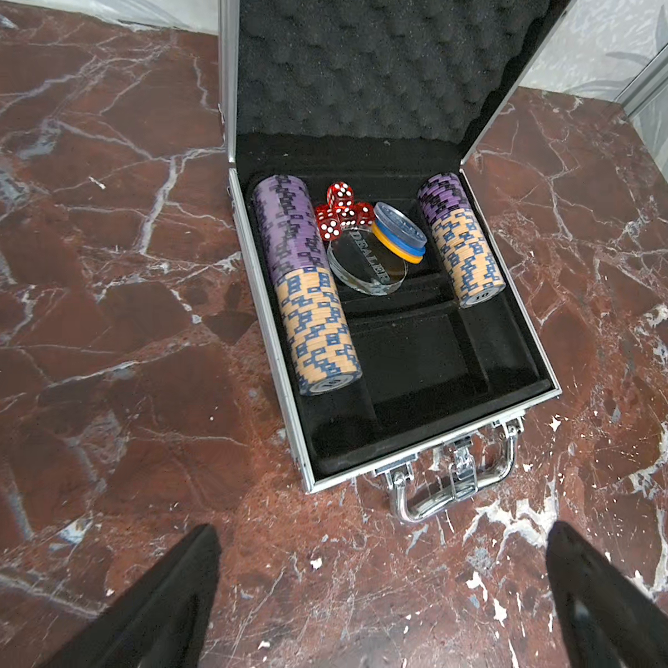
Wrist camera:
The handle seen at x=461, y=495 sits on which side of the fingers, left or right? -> Right
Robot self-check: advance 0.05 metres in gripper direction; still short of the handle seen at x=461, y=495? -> Yes
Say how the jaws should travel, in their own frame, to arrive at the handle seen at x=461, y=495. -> Right by 0.055 metres, down by 0.119 metres, forward by 0.117 metres
